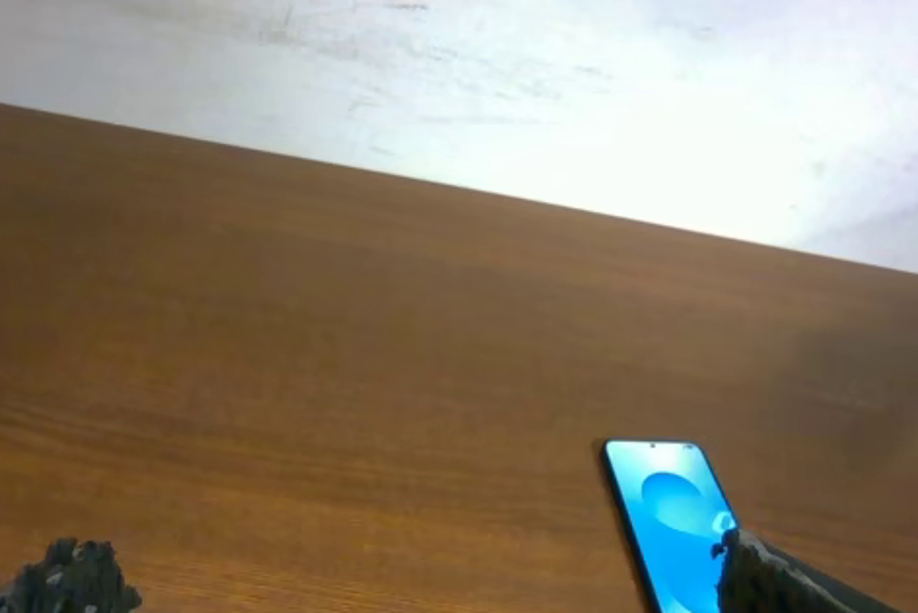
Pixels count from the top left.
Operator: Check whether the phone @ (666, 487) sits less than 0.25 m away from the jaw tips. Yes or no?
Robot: No
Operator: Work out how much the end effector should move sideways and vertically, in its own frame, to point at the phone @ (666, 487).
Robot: Right 0.159 m, down 0.193 m
